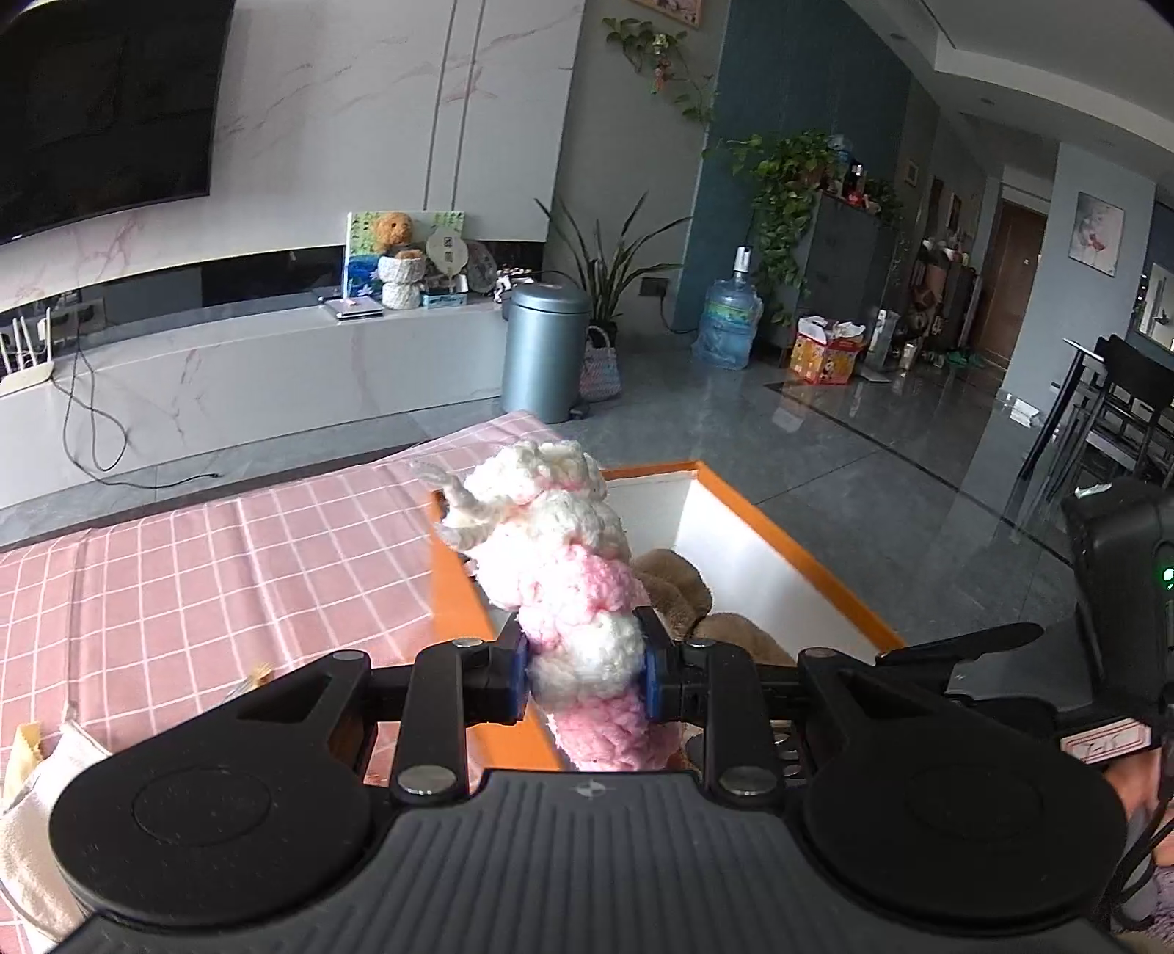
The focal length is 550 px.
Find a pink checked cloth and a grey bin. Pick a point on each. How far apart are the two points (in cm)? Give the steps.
Pink checked cloth: pixel (136, 624), depth ≈ 29.8 cm
Grey bin: pixel (548, 316), depth ≈ 150.6 cm
Gap in the image plane ≈ 63.2 cm
Depth gap = 150.6 − 29.8 = 120.8 cm
Distance = √(gap in the image plane² + depth gap²) = √(63.2² + 120.8²) = 136.3 cm
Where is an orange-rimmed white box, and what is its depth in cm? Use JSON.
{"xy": [756, 571], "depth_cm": 38.4}
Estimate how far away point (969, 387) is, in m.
3.40
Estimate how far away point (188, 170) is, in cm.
94.0
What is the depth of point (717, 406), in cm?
204.6
